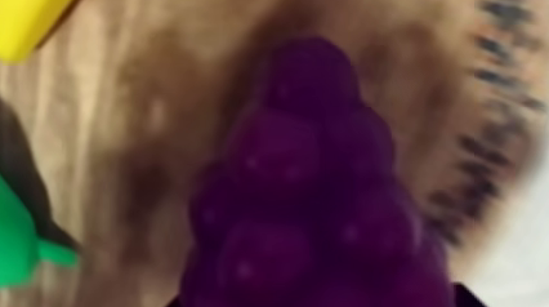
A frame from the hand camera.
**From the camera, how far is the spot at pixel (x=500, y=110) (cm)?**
The depth is 16.1 cm.

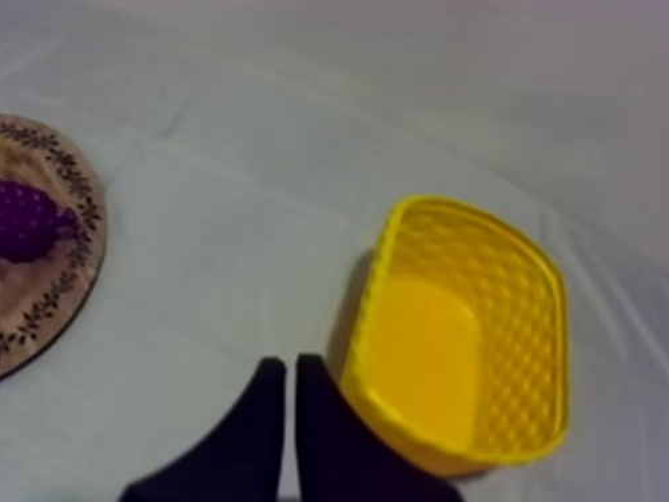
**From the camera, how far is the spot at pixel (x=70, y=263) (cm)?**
The depth is 38.8 cm.

